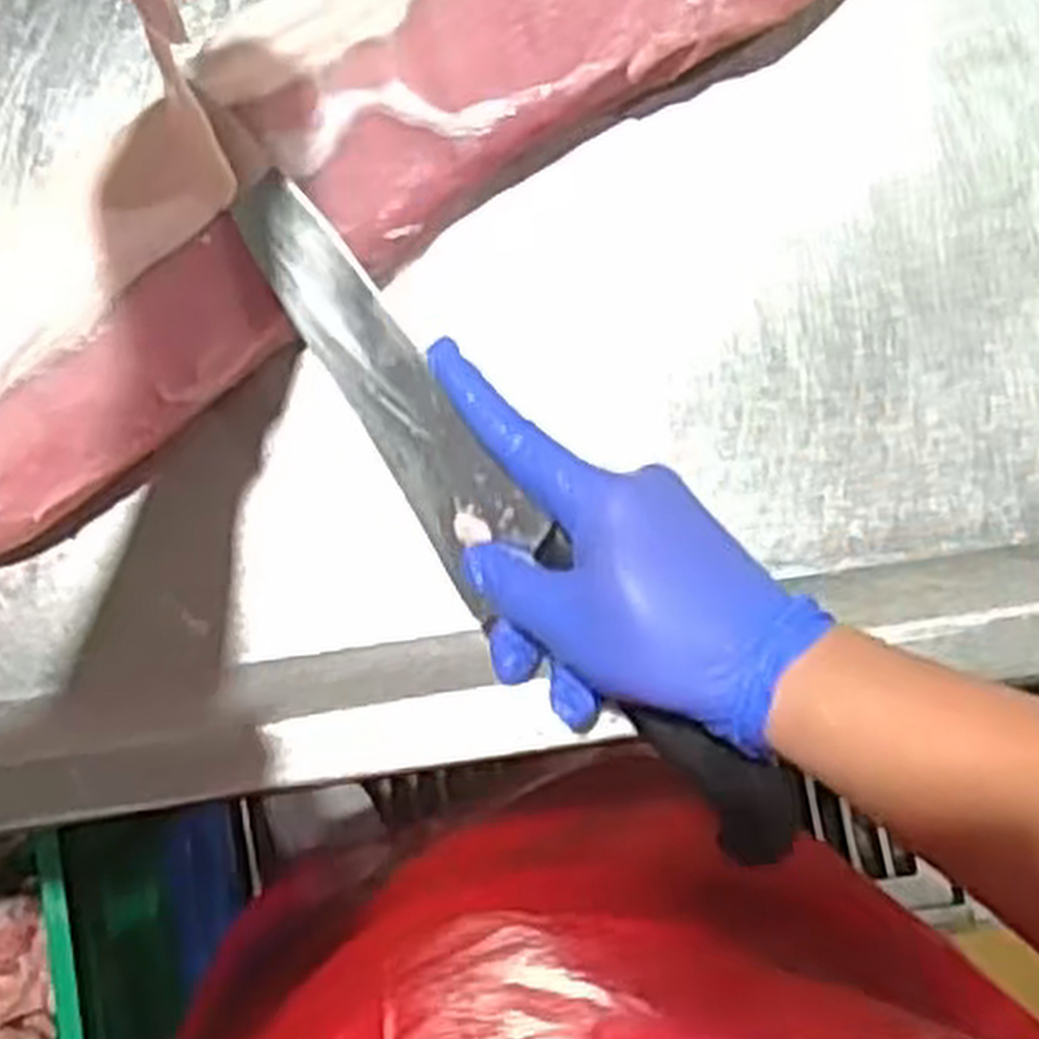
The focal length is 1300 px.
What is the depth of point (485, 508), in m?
0.472
